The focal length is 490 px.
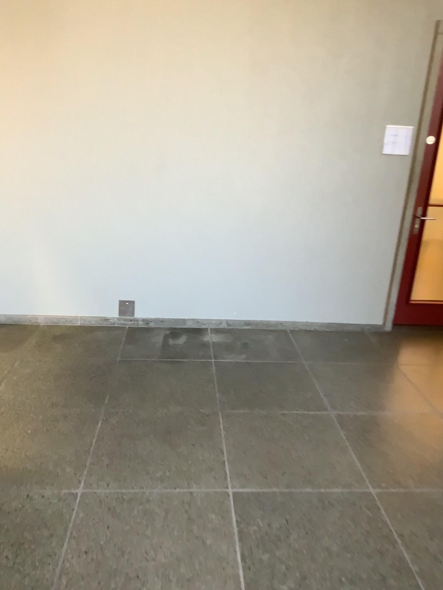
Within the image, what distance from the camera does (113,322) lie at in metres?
4.13

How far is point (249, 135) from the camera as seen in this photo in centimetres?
377

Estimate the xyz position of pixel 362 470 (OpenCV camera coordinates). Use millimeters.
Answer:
(720, 924, 2486)

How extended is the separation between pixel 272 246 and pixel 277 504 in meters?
2.27

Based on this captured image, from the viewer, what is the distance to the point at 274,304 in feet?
13.9

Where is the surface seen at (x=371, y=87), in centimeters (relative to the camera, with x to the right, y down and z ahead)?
(115, -153, 372)

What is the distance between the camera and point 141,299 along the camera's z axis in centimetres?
411

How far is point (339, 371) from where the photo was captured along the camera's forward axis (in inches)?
139

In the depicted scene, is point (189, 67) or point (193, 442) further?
point (189, 67)

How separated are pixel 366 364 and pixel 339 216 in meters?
1.22

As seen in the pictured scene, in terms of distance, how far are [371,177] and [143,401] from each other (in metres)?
2.50

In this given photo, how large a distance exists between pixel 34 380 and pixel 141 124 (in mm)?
1991

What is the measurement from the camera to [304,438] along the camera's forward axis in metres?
2.73

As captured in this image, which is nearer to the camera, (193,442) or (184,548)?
(184,548)

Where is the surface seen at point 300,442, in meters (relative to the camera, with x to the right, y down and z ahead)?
(0.44, 0.85, 2.69)

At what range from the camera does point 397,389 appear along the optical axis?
10.8 feet

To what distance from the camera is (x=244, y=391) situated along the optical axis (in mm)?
3184

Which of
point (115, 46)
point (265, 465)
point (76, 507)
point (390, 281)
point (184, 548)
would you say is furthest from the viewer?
point (390, 281)

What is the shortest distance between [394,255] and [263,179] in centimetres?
130

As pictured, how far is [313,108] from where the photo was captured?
3.73 meters

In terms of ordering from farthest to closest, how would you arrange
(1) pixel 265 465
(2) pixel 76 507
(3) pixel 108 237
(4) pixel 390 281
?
(4) pixel 390 281 → (3) pixel 108 237 → (1) pixel 265 465 → (2) pixel 76 507

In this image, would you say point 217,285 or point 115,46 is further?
point 217,285

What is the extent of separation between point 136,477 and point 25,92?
2811mm
